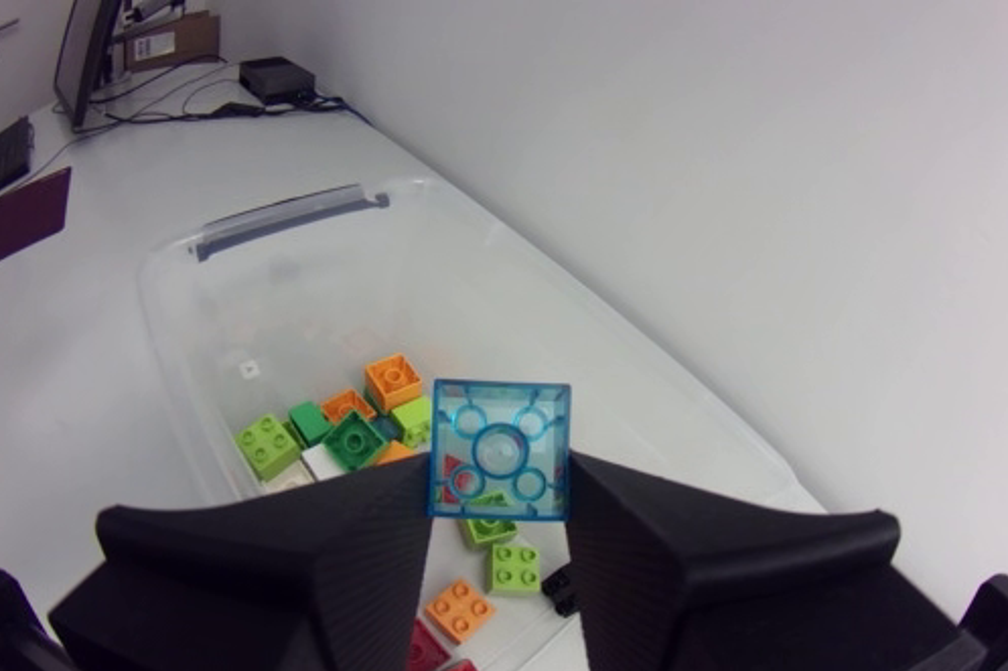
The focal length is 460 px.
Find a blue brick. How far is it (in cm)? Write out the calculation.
Pixel: (497, 451)
Endpoints: (431, 448), (569, 453)
Span in pixels = sqrt((569 - 431)^2 + (453 - 448)^2) = 138 px
Physical span: about 3.0 cm
Depth = focal length * physical span / span in pixels = 460 * 3.0 / 138 = 10.0 cm
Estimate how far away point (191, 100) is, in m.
0.749
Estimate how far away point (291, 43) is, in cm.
92.8
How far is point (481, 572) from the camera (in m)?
0.279
